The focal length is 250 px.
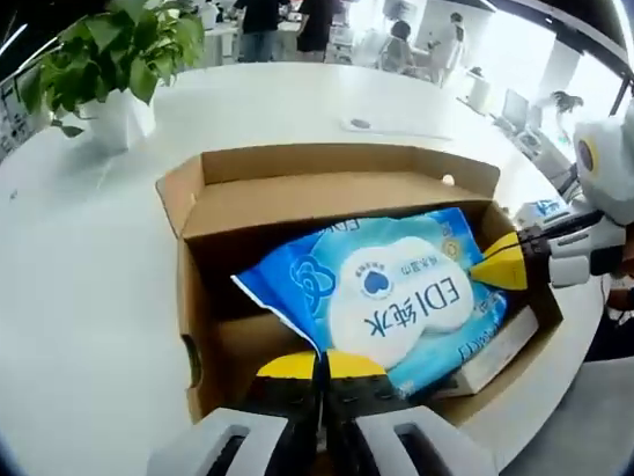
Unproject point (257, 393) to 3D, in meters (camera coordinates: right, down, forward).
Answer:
(-0.021, 0.053, 0.070)

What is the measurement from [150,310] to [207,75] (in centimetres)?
77.4

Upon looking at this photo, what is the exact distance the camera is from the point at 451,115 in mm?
644

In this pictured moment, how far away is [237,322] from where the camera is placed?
7.61 inches

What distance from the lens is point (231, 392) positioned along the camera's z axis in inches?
6.02

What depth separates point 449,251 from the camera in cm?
16.6

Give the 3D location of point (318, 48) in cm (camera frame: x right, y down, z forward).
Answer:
(0.6, -201.6, 202.2)

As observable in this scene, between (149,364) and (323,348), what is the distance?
168 millimetres

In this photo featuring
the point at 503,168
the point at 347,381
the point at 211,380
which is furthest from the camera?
the point at 503,168

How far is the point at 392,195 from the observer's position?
0.210 m

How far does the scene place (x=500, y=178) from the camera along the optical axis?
433 mm

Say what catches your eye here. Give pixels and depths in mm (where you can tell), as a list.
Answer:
- white table [71,268]
- open shoe box [325,204]: 185 mm

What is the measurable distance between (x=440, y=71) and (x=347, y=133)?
3430 mm

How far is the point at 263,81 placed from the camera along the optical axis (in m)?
0.585

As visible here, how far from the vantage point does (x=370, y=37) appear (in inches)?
71.09

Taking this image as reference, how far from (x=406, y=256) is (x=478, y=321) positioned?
7.2cm

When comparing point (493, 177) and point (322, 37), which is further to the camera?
point (322, 37)

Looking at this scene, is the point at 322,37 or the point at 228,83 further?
the point at 322,37
